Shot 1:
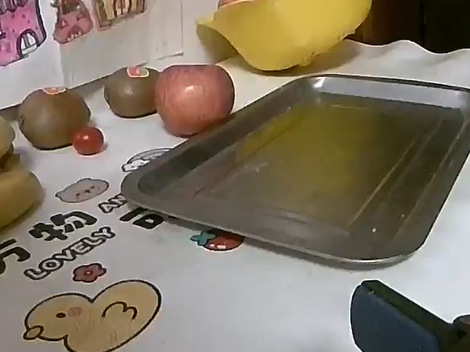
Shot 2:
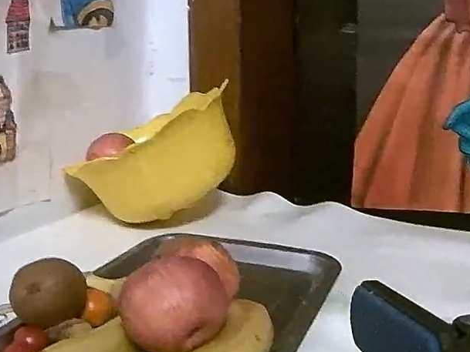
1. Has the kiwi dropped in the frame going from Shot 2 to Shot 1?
No.
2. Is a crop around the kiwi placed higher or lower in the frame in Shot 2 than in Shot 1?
Lower.
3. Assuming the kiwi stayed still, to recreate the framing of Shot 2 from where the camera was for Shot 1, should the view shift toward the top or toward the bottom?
Toward the top.
